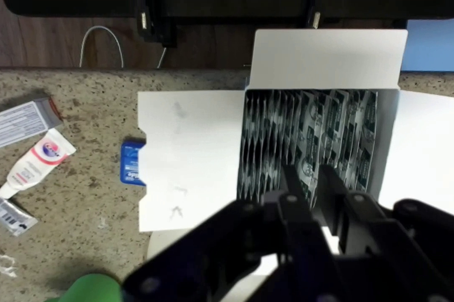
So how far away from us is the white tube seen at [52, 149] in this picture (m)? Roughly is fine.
Roughly 0.36 meters
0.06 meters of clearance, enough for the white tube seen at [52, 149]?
Yes
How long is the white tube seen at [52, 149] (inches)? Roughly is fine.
Roughly 4 inches
